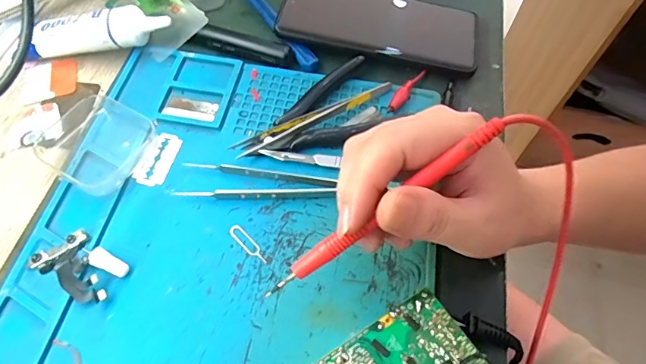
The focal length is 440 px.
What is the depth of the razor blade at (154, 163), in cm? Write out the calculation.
Edge pixels: (169, 133), (144, 185)
True size ≈ 4.0 cm
Apparent size = √((169 - 144)² + (185 - 133)²) = 58 px
Distance = focal length × true size / apparent size = 440 × 4.0 / 58 = 30.3 cm
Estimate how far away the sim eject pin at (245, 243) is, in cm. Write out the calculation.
Edge pixels: (231, 226), (266, 263)
True size ≈ 3.2 cm
Apparent size = √((266 - 231)² + (263 - 226)²) = 51 px
Distance = focal length × true size / apparent size = 440 × 3.2 / 51 = 27.6 cm
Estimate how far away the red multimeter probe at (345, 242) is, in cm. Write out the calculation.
Edge pixels: (265, 295), (503, 123)
True size ≈ 13.1 cm
Apparent size = √((503 - 265)² + (295 - 123)²) = 294 px
Distance = focal length × true size / apparent size = 440 × 13.1 / 294 = 19.6 cm
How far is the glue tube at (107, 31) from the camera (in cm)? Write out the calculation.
Edge pixels: (31, 39), (170, 21)
True size ≈ 11.1 cm
Apparent size = √((170 - 31)² + (39 - 21)²) = 140 px
Distance = focal length × true size / apparent size = 440 × 11.1 / 140 = 34.9 cm
